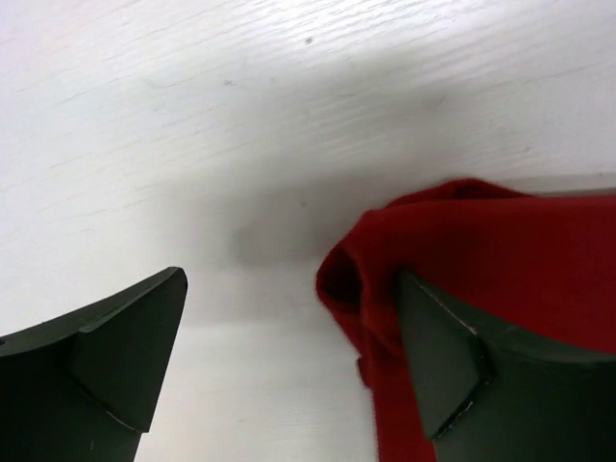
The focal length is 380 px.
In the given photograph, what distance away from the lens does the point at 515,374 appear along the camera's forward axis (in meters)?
0.066

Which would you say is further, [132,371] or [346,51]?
[346,51]

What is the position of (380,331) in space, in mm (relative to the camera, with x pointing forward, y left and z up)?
(156, -30, -41)

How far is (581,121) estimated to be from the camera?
0.138m

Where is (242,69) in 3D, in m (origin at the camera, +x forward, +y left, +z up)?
(0.151, 0.026, 0.065)

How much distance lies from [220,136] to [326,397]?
16.5cm

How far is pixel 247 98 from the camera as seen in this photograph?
0.512 feet

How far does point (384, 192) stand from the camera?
0.539ft

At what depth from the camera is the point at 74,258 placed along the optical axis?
0.707 ft

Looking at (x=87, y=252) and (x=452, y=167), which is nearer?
(x=452, y=167)

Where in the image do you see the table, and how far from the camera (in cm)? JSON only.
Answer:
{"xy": [290, 57], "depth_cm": 14.6}

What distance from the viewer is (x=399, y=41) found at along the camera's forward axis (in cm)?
13.7

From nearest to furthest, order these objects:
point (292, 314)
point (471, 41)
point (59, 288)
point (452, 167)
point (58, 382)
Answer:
point (58, 382)
point (471, 41)
point (452, 167)
point (292, 314)
point (59, 288)

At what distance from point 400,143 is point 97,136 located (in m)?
0.139

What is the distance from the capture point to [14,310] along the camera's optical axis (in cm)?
24.8

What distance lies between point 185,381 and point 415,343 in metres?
0.183

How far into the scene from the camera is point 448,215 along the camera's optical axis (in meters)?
0.143

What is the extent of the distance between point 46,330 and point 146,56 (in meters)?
0.119
